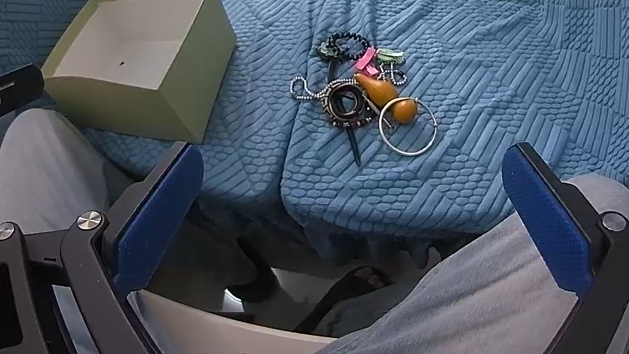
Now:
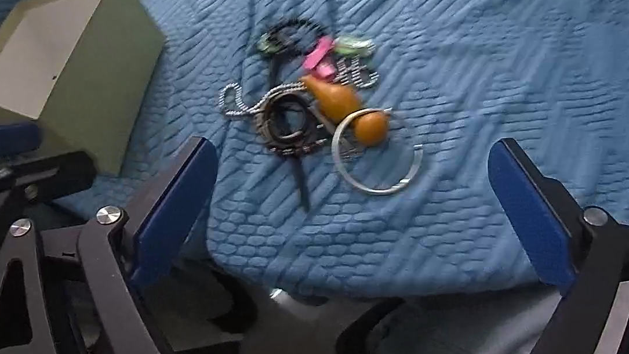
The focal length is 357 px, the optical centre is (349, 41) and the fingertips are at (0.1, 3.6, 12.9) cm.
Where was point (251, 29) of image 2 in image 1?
[312, 37]
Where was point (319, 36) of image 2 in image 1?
[365, 46]
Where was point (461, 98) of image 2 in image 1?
[465, 96]
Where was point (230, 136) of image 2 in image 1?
[300, 113]
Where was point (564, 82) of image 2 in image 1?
[540, 90]
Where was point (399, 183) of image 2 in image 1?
[422, 148]
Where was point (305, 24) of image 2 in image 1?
[353, 37]
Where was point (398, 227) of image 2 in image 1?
[421, 178]
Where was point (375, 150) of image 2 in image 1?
[406, 126]
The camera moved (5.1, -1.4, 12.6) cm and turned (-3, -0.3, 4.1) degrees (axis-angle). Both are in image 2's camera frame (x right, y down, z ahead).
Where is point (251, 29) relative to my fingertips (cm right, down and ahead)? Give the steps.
Match in image 1: (312, 37)
Lens distortion: small
Without the rotation = (312, 37) rotated by (3, 0.3, -4.1) degrees = (313, 21)
Shift in x = 313 - 251 = 62 px
Pixels from centre = 313 - 349 = -36 px
Depth = (focal length * move right - pixels from centre * move ahead) / shift = (357 * 5.1 - (-36) * 12.6) / 62 = (1820.7 - (-453.6)) / 62 = 2274.3 / 62 = 36.7 cm
Right of the camera ≈ -10.3 cm
Down from the camera ≈ -1.3 cm
Offset = (right, down, depth) - fingertips = (-10.3, -1.3, 36.7) - (0.1, 3.6, 12.9) = (-10.4, -4.9, 23.8) cm
Would closing now pinch that exact spot? no
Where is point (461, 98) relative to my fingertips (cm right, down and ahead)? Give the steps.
Match in image 1: (465, 96)
Lens distortion: small
Without the rotation = (465, 96) rotated by (3, 0.3, -4.1) degrees = (469, 69)
Shift in y = 69 - 98 = -29 px
Pixels from centre = 69 - 41 = 28 px
Depth = (focal length * move down - pixels from centre * move ahead) / shift = (357 * (-1.4) - 28 * 12.6) / (-29) = (-499.8 - 352.8) / (-29) = -852.6 / (-29) = 29.4 cm
Right of the camera ≈ 9.6 cm
Down from the camera ≈ 5.0 cm
Offset = (right, down, depth) - fingertips = (9.6, 5.0, 29.4) - (0.1, 3.6, 12.9) = (9.5, 1.4, 16.5) cm
Would closing now pinch that exact spot? no
